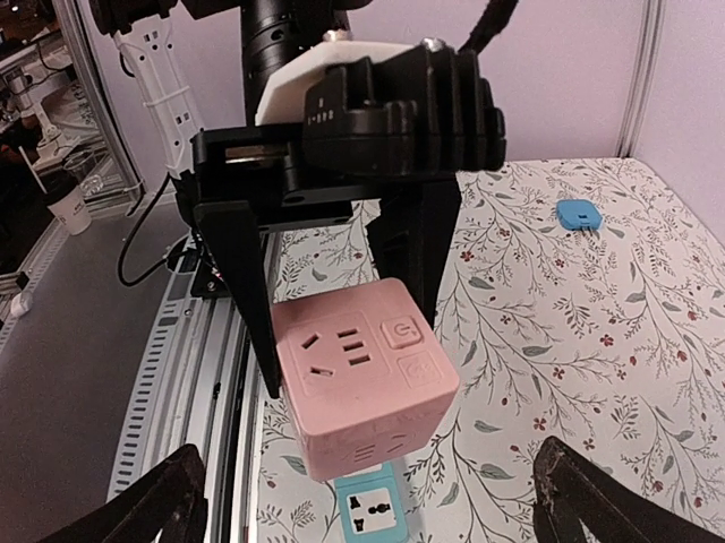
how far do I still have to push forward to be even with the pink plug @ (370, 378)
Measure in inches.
1.5 inches
